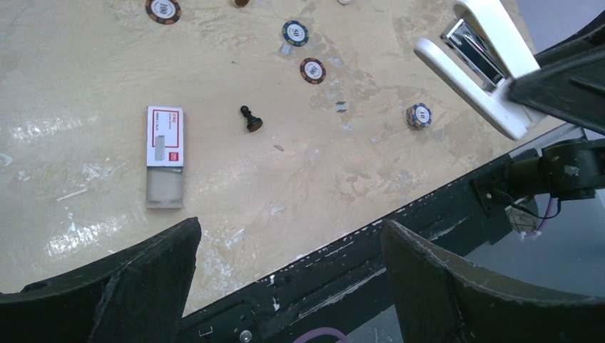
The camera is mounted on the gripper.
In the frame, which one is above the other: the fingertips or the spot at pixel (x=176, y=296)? the fingertips
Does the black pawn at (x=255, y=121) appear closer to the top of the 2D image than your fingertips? yes
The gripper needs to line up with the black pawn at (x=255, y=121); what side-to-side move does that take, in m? left by 0.055
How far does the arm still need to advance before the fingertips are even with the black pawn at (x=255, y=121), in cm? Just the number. 21.6
